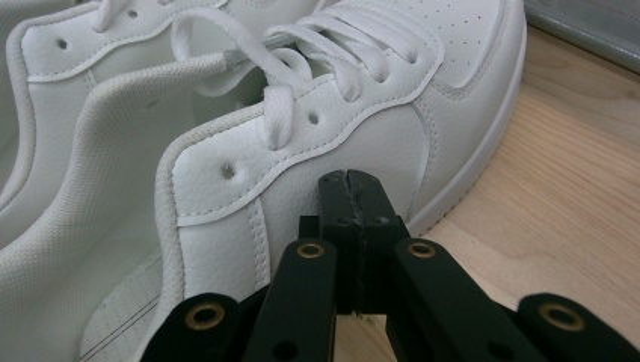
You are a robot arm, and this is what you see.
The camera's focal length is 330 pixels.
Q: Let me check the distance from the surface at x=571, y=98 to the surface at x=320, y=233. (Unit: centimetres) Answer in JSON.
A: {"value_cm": 17.2}
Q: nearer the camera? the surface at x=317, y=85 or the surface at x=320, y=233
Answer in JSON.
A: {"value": "surface at x=320, y=233"}
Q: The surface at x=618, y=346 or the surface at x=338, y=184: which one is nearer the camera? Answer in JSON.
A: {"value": "surface at x=618, y=346"}
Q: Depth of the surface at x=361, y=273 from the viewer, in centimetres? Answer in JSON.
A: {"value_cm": 7.7}
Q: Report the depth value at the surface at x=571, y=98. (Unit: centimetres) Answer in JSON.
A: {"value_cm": 17.3}
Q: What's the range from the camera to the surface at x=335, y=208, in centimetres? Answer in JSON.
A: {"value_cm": 8.4}
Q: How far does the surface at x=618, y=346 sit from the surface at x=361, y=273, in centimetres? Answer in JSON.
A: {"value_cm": 4.5}
